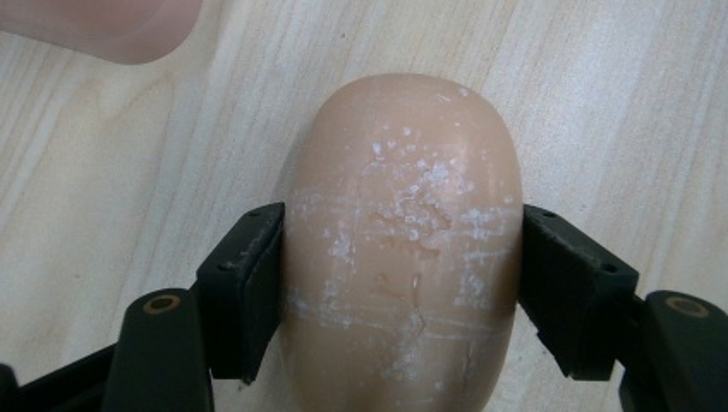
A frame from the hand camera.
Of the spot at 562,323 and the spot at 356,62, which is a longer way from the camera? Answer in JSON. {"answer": "spot at 356,62"}
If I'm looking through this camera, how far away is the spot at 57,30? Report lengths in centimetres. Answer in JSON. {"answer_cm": 9.7}
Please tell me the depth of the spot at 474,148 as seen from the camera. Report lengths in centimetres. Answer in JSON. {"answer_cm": 7.6}
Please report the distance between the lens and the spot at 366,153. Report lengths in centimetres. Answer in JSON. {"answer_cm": 7.4}
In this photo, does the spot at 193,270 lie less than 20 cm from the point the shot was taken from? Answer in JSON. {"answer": true}
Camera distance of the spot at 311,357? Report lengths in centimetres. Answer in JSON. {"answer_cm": 7.5}
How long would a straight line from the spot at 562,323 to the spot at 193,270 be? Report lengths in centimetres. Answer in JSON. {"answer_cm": 9.5}
